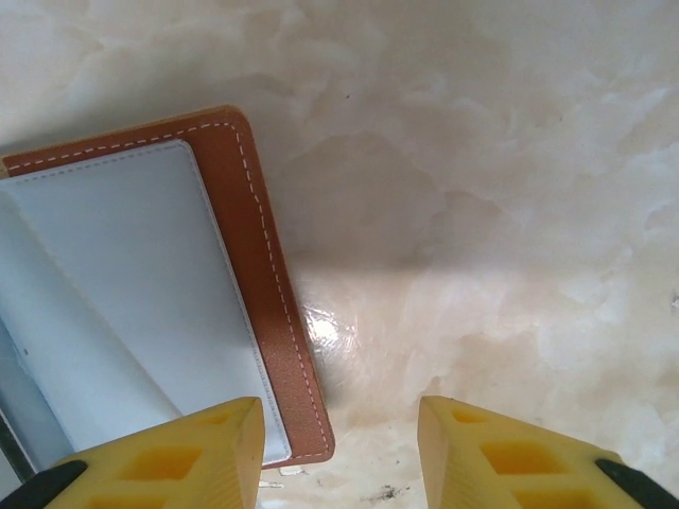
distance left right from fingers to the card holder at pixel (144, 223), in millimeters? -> left by 51
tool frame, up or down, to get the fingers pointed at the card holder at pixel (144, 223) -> up
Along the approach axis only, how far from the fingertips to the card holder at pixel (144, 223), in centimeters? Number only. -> 3.2
